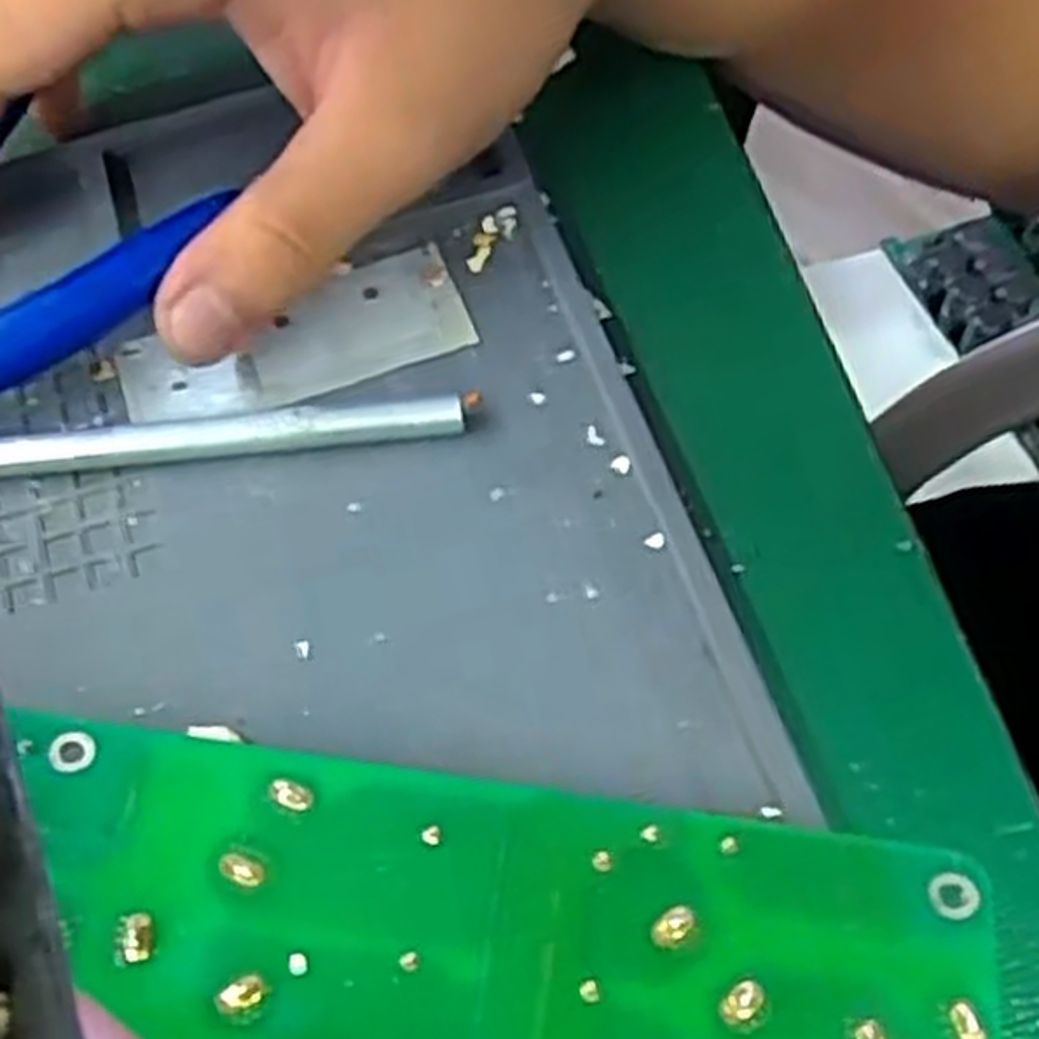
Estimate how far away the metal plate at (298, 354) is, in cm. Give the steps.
Endpoints: (123, 406), (459, 291)
Actual span ≈ 7.0 cm
Apparent span = √((459 − 123)² + (406 − 291)²) = 355 px
Focal length ≈ 1230 px
Distance from the camera = focal length × actual span ÷ apparent span = 1230 × 7.0 ÷ 355 = 24.3 cm
